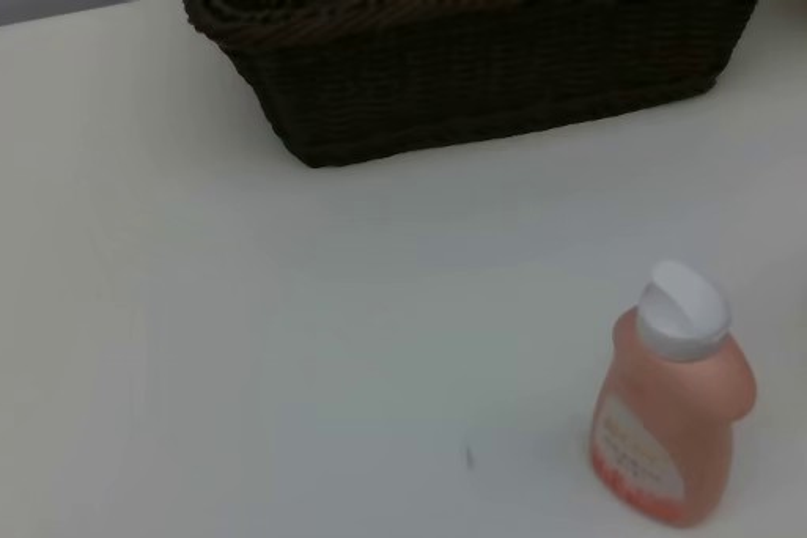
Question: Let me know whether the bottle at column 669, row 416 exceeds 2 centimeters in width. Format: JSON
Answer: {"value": true}

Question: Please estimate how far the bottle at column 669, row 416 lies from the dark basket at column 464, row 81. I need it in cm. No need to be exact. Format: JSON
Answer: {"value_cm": 22}

